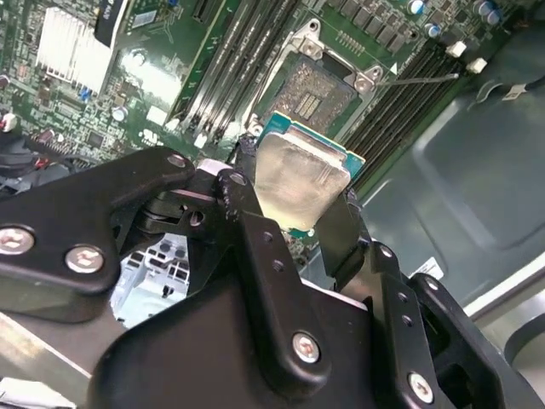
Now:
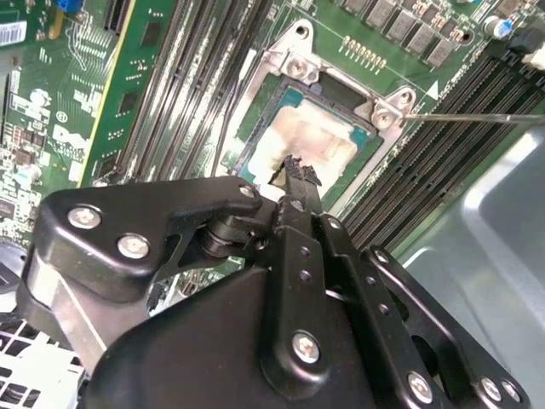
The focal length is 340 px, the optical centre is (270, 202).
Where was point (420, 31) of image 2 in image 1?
[385, 30]
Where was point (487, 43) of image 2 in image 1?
[426, 39]
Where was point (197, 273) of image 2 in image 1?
hidden
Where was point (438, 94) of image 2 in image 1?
[397, 71]
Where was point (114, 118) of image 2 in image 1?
[195, 73]
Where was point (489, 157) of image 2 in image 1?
[430, 115]
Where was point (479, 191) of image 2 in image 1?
[424, 140]
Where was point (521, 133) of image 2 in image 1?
[450, 100]
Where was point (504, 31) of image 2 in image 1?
[434, 33]
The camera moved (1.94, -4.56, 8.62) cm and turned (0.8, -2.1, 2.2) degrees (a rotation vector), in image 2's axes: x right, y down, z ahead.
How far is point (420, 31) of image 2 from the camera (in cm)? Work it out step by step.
In image 1: (385, 30)
Lens distortion: small
Without the rotation = (385, 30) rotated by (-0.8, 2.1, -2.2) degrees = (392, 29)
Disparity in x = 392 - 420 = -28 px
Pixels from centre = 392 - 270 = 122 px
Depth = (focal length × move right - pixels from centre × move ahead) / disparity = (340 × 1.94 - 122 × 8.62) / (-28) = (659.6 - 1051.64) / (-28) = -392.04 / (-28) = 14.0 cm
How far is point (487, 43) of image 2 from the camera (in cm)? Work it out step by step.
In image 1: (426, 39)
Lens distortion: small
Without the rotation = (426, 39) rotated by (-0.8, 2.1, -2.2) degrees = (434, 36)
Disparity in x = 434 - 487 = -53 px
Pixels from centre = 434 - 270 = 164 px
Depth = (focal length × move right - pixels from centre × move ahead) / disparity = (340 × 1.94 - 164 × 8.62) / (-53) = (659.6 - 1413.68) / (-53) = -754.08 / (-53) = 14.2 cm
